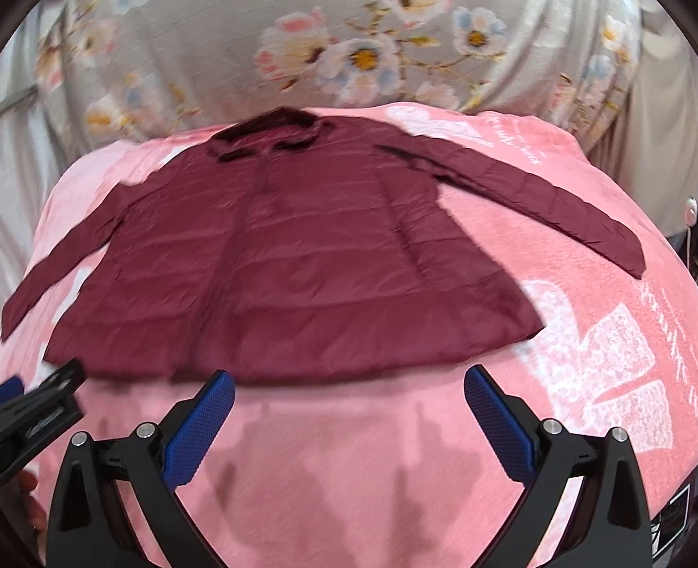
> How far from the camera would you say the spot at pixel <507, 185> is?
0.37m
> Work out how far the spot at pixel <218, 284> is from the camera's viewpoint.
0.24m
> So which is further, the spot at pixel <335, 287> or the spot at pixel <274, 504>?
the spot at pixel <335, 287>
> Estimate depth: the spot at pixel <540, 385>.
0.18m
